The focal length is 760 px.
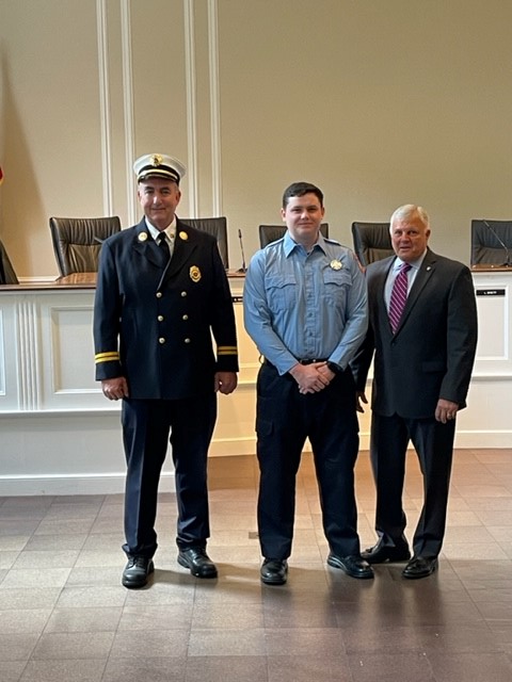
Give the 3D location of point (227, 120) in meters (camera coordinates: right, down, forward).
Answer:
(-0.27, -2.14, 7.41)

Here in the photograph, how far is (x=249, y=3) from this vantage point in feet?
23.9

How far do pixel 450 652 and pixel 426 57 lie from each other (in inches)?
253

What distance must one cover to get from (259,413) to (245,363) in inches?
73.8

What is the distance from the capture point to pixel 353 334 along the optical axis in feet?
9.04

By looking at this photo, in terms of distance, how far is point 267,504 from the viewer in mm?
2877

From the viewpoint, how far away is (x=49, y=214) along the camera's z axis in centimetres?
746

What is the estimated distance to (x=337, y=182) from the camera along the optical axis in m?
7.57

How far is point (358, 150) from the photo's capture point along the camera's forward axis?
7.54m

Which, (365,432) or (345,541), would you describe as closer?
(345,541)

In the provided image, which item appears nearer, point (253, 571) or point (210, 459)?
point (253, 571)

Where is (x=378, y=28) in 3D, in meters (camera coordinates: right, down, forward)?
(1.18, -3.04, 7.41)

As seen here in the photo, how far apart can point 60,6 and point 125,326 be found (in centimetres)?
553

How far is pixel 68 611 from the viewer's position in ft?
8.75

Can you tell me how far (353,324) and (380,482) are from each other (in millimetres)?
654

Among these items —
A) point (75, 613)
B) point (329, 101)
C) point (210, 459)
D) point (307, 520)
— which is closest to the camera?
point (75, 613)

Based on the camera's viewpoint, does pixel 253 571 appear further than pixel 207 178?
No

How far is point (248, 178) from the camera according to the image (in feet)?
24.6

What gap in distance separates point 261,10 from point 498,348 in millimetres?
4391

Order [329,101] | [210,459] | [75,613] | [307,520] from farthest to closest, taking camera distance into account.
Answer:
[329,101], [210,459], [307,520], [75,613]

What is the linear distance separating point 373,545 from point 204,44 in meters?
5.57

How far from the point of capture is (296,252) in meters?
2.80

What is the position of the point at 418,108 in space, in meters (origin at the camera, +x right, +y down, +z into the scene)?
(1.60, -2.30, 7.53)
